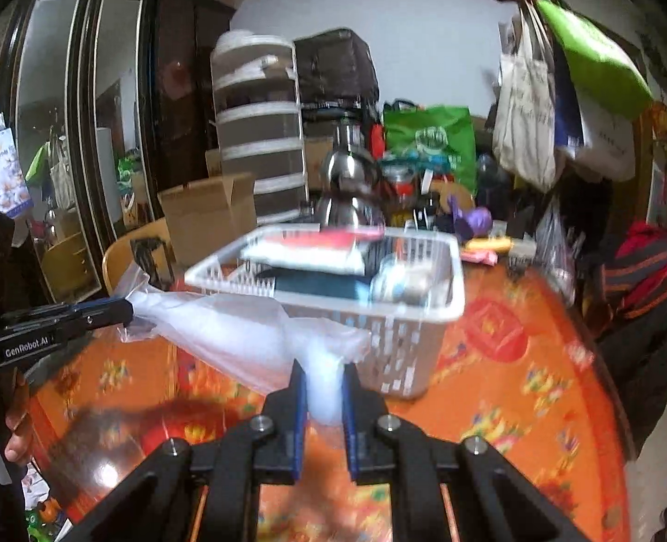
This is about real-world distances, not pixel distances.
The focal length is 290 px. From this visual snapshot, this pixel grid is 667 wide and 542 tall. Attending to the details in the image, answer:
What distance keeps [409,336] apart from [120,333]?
25.3cm

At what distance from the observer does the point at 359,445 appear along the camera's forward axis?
6.8 centimetres

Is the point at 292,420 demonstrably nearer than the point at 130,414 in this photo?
Yes

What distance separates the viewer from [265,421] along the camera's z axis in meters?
0.073

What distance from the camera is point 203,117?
3.790ft

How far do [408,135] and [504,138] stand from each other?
1.519 ft

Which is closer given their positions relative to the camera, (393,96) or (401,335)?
(401,335)

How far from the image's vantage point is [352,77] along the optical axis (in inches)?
37.27

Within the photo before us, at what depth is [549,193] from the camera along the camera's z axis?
68.9cm

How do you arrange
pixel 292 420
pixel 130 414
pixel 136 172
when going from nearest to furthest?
pixel 292 420, pixel 130 414, pixel 136 172

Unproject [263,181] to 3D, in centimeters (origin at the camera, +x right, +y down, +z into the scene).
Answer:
(-17.8, -23.0, 69.1)

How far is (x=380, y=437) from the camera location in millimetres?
69

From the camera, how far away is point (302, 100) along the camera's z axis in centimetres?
103.7

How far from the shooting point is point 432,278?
261 mm

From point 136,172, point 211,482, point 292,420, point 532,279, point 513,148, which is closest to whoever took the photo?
point 211,482

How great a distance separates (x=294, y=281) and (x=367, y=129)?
3.183 feet

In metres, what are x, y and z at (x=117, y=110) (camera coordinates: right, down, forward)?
(-1.868, -1.486, 1.672)

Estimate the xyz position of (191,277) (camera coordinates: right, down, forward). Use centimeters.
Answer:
(-16.8, 0.5, 30.9)

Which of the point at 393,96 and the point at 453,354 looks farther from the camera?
the point at 393,96

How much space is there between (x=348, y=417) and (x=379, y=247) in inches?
10.44

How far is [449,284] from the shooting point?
0.274 metres

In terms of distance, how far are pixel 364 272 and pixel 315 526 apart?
0.248 m

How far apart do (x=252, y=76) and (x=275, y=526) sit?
81.4cm
